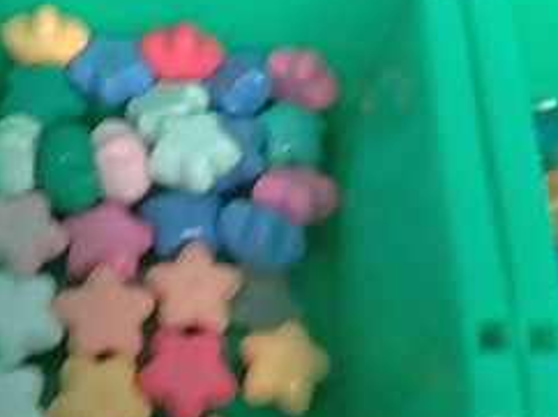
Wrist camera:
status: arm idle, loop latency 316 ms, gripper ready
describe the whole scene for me A green plastic bin holds a pile of small, glossy moulded pieces on the left, with stars towards the bottom and rounded, ridged shapes above. They come in pink, red, blue, green, yellow, orange and pale mint. The right part of the bin is empty, and the image is rather blurry.
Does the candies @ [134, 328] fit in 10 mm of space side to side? No
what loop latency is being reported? The loop latency is 316 ms.
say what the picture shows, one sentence A blurry view of small star- and shell-shaped pieces in many colours, sitting in a green plastic container.
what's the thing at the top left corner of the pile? A yellow shell-shaped piece
